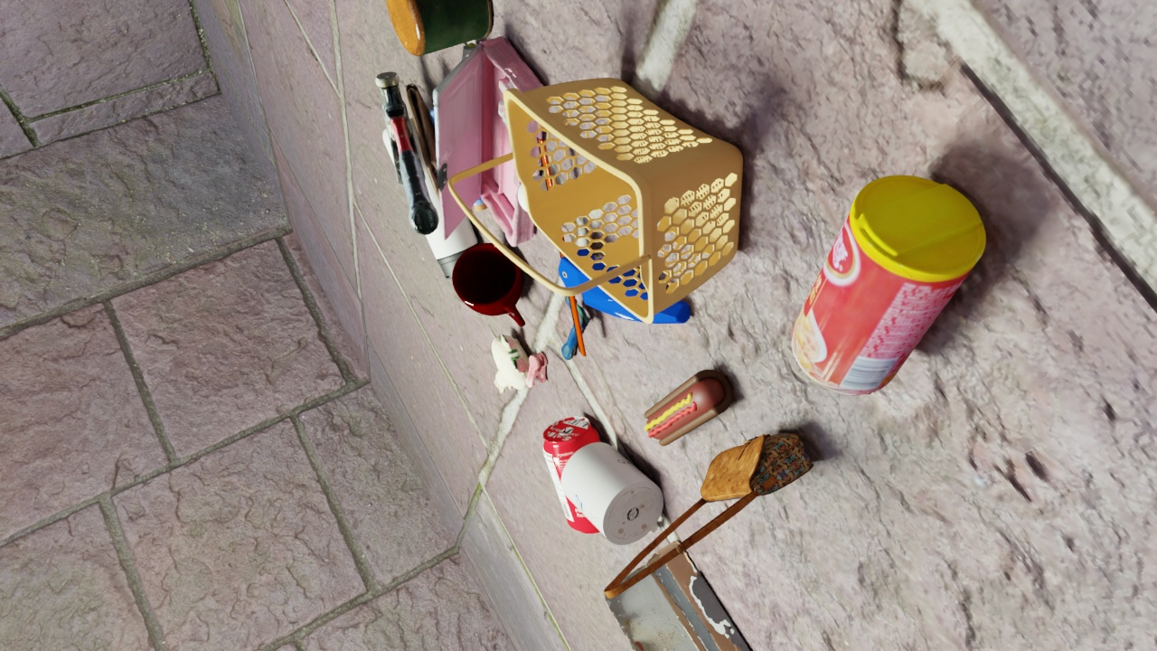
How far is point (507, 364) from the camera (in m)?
1.161
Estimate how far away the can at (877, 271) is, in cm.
46.1
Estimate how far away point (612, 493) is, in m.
0.951
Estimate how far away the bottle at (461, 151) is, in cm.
99.7
